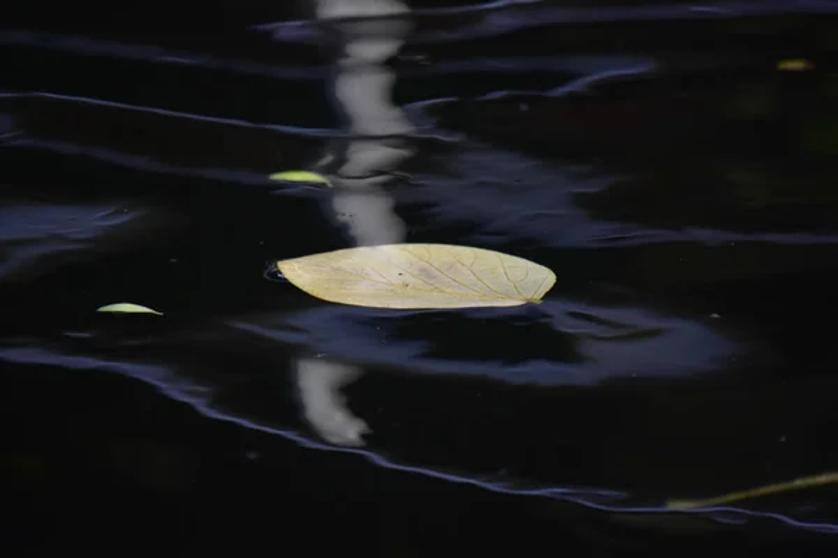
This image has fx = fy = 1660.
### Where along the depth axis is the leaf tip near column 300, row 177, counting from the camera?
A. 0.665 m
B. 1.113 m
A

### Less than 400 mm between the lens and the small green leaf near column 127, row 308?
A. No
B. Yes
A

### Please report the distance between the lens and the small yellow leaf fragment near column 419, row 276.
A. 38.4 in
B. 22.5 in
B

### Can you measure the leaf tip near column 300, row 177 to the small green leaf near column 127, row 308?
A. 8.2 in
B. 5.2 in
B

